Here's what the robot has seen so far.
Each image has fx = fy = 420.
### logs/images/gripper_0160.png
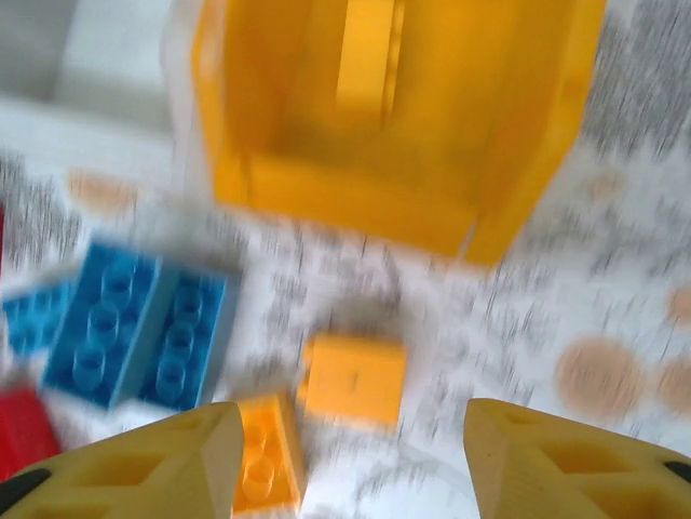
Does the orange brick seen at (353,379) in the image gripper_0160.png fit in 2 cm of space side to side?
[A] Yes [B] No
[B] No
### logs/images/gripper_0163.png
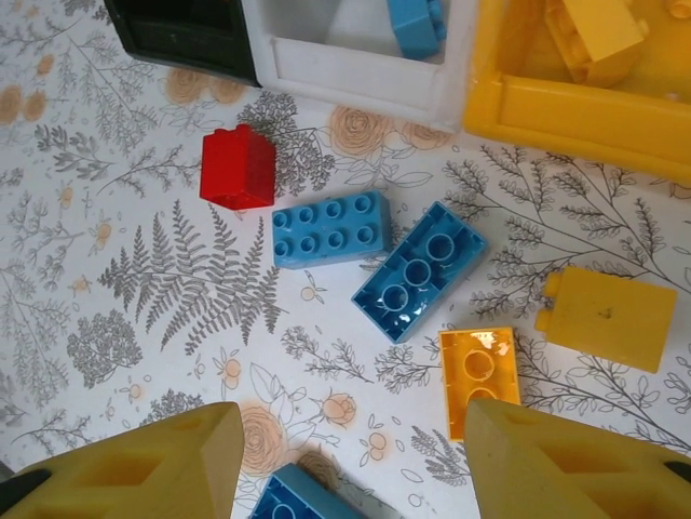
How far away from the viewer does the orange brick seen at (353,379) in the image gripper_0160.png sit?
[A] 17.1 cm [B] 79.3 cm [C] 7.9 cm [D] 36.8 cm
[A] 17.1 cm
